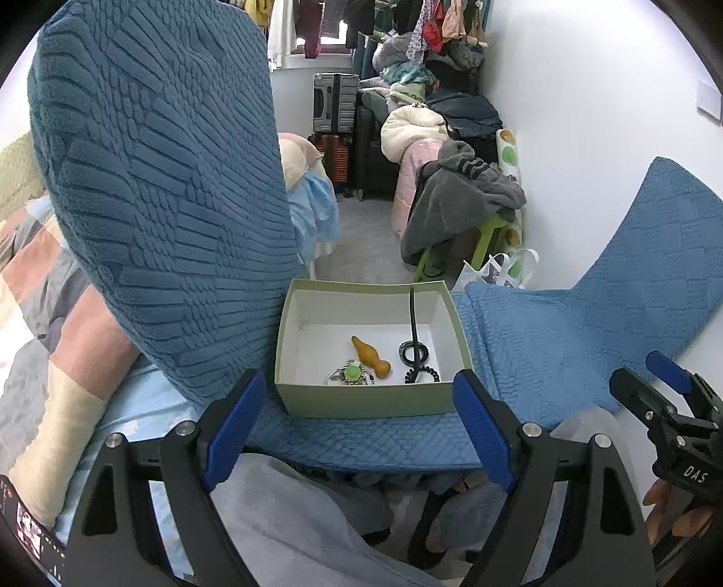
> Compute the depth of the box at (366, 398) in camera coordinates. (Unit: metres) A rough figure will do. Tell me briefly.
Seen from the camera, the box at (366, 398) lies at a depth of 0.32 metres.
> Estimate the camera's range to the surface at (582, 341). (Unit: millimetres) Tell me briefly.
Seen from the camera, the surface at (582, 341) lies at a depth of 508 millimetres.
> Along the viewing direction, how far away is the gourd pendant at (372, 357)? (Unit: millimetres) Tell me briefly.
From the lens, the gourd pendant at (372, 357) is about 424 millimetres away.
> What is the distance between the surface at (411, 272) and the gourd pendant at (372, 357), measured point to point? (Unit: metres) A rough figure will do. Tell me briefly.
From the surface at (411, 272) to the gourd pendant at (372, 357) it is 0.90 metres.
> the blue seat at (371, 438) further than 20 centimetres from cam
yep
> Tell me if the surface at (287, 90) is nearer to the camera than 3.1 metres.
yep
